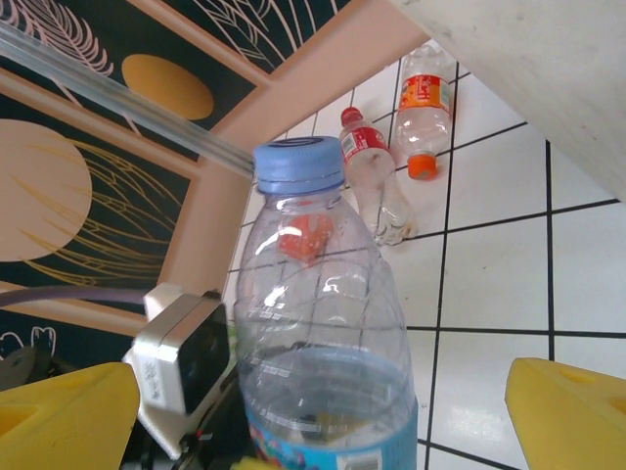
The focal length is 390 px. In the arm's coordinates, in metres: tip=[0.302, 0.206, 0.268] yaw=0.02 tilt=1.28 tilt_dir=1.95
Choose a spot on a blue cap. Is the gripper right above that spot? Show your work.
Blue cap: at (298, 165)
Where the gripper would land: right of the image
Error right in the image ~ 0.002 m
Error up in the image ~ 0.067 m
Image right, in the arm's axes = (cos(yaw), sin(yaw)) = (cos(0.02), sin(0.02)) = (1.000, 0.020)
Image up, in the arm's axes = (-sin(yaw), cos(yaw)) = (-0.020, 1.000)
Move = error right * image right + error up * image up = 0.002 * (1.000, 0.020) + 0.067 * (-0.020, 1.000) = (0.001, 0.067) m
Goal = tip + move = (0.302, 0.206) + (0.001, 0.067) = (0.303, 0.273) m
Distance to move = sqrt(0.001**2 + 0.067**2) = 0.067 m
Lined up (within 0.02 m)? 0.067 >= 0.02, so no
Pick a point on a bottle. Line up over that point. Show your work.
Bottle: at (385, 211)
Where the gripper would land: right of the image
Error right in the image ~ -0.149 m
Error up in the image ~ 0.289 m
Image right, in the arm's axes = (cos(yaw), sin(yaw)) = (cos(0.02), sin(0.02)) = (1.000, 0.020)
Image up, in the arm's axes = (-sin(yaw), cos(yaw)) = (-0.020, 1.000)
Move = error right * image right + error up * image up = -0.149 * (1.000, 0.020) + 0.289 * (-0.020, 1.000) = (-0.155, 0.286) m
Goal = tip + move = (0.302, 0.206) + (-0.155, 0.286) = (0.147, 0.492) m
Distance to move = sqrt((-0.155)**2 + 0.286**2) = 0.325 m
Already lined up (within 0.02 m)? 0.325 >= 0.02, so no
